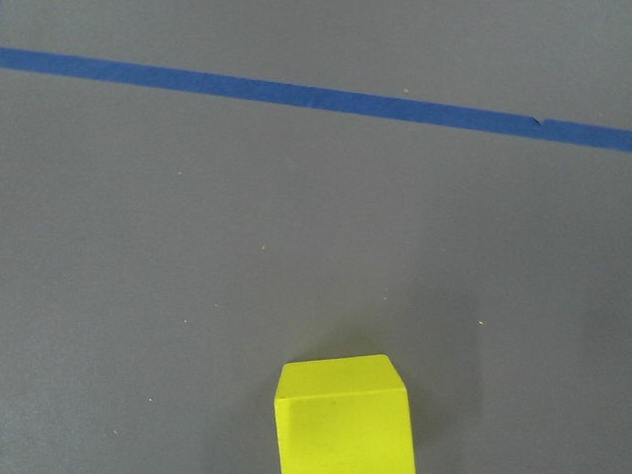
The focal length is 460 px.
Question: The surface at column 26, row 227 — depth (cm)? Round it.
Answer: 22 cm

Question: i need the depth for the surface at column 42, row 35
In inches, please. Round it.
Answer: 9 in

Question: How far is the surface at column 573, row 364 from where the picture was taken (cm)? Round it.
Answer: 22 cm

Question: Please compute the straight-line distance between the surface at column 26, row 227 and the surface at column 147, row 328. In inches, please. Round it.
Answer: 3 in

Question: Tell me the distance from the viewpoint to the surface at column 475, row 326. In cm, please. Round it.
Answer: 22 cm

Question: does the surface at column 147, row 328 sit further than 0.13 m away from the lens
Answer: yes

